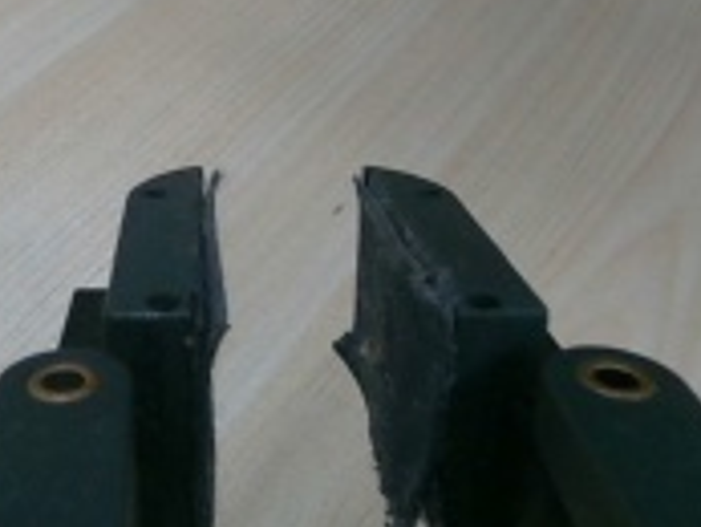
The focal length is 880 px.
Q1. Judging by depth only, is the spot at pixel x=500, y=160 nearer to the viewer than the spot at pixel x=66, y=249? Reply YES or NO.
A1. NO

Q2. Find the depth of the spot at pixel x=666, y=269. (in centimeters) Just the number.
A2. 20.2

Q3. depth from camera for the spot at pixel x=200, y=119
(in centimeters) Just the number.
A3. 18.8

